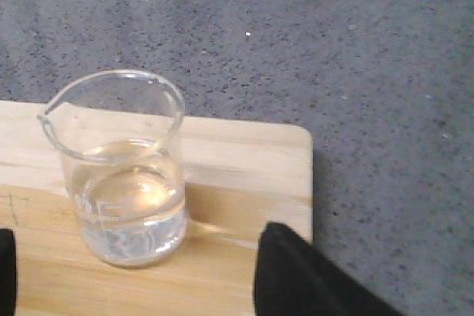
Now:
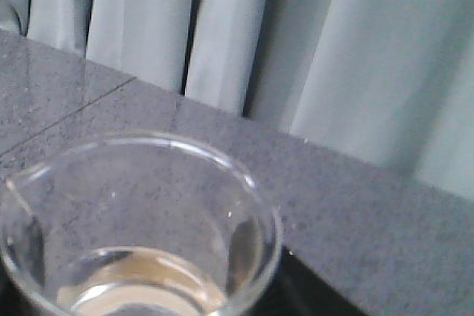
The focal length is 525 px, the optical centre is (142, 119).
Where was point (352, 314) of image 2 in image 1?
on the gripper
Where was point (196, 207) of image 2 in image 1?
moved
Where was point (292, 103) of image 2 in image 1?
out of view
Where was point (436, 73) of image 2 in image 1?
out of view
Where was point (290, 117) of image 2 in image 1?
out of view
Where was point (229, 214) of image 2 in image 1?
moved
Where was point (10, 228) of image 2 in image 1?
moved
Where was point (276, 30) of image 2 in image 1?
out of view
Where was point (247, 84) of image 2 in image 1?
out of view
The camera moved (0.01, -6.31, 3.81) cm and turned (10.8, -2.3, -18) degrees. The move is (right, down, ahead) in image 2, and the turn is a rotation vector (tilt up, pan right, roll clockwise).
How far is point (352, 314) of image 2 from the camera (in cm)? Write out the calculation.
In image 1: it moves with the camera, so can't triangulate
Depth ≈ 8.0 cm
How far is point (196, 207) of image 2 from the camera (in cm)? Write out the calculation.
In image 1: it moved, so can't triangulate
Depth ≈ 11.4 cm
